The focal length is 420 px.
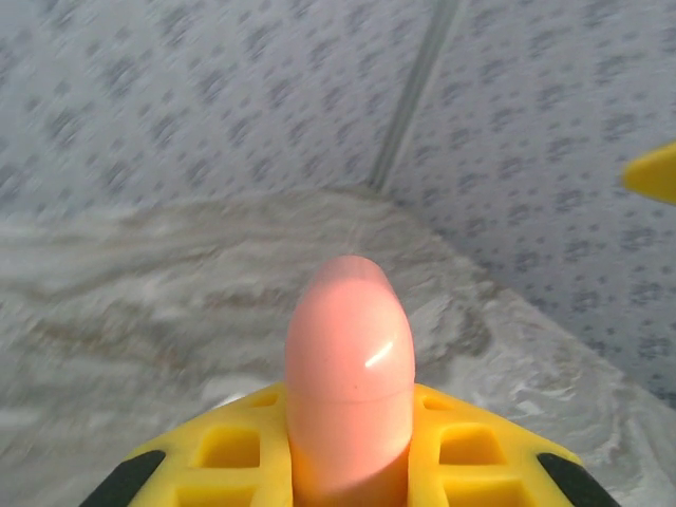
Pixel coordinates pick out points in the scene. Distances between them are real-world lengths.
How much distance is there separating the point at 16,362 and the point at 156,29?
37.7 cm

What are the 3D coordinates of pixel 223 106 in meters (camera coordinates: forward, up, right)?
(0.586, 0.210, -0.170)

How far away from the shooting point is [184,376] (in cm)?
37.5

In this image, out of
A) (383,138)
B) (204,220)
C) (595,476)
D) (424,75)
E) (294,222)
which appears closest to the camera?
(595,476)

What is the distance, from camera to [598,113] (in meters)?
0.639

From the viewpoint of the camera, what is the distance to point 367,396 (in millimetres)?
61

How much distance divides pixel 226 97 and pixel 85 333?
0.365 metres

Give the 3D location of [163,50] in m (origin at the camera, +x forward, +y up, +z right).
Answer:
(0.489, 0.243, -0.214)

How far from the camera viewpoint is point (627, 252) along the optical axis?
646mm

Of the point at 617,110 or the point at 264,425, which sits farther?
the point at 617,110

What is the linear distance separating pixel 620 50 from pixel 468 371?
1.719ft

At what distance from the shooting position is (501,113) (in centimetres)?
74.0

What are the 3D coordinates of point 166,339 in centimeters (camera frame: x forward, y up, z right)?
(40.1, -8.3, -17.2)

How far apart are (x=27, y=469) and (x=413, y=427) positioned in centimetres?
32.9

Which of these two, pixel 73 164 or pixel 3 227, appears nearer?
pixel 3 227

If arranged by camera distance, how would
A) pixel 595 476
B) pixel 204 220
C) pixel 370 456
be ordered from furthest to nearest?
pixel 204 220
pixel 595 476
pixel 370 456

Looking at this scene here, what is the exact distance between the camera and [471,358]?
52.9 cm

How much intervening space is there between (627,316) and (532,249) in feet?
0.591

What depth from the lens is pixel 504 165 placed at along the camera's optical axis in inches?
29.68

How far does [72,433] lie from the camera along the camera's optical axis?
0.305 metres

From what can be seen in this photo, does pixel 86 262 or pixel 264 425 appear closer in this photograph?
pixel 264 425

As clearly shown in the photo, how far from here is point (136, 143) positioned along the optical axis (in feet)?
1.743

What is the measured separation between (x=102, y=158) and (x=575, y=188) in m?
0.705
